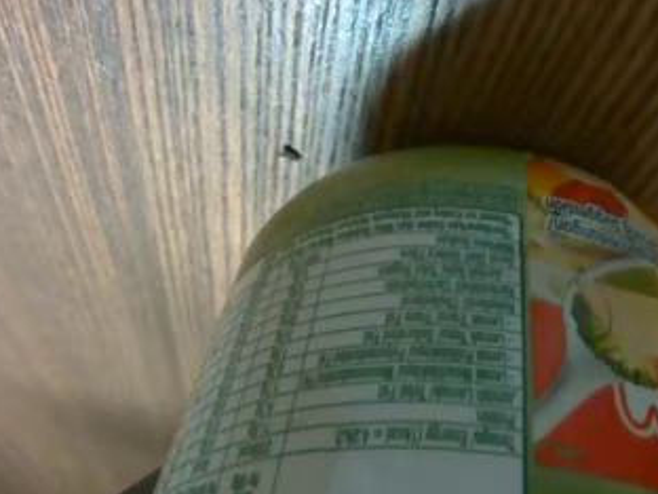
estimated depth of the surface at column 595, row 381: 2.3 in.
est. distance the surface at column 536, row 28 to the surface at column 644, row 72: 0.5 in.
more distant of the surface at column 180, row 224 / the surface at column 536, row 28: The surface at column 180, row 224.
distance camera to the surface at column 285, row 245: 3.1 in.
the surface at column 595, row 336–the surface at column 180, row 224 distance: 4.2 in.
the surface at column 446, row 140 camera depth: 3.8 in.
